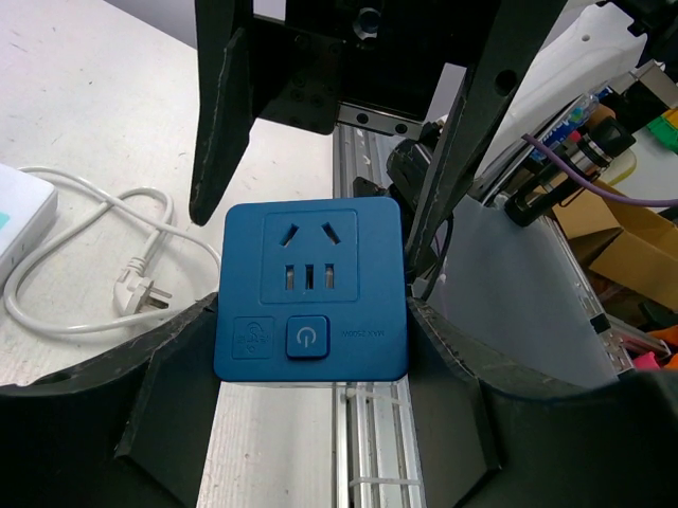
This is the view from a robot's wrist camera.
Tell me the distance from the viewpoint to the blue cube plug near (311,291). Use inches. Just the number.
5.0

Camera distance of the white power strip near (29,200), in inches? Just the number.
11.3

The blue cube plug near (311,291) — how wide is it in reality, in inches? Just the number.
2.3

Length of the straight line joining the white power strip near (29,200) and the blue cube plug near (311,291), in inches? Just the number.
10.4

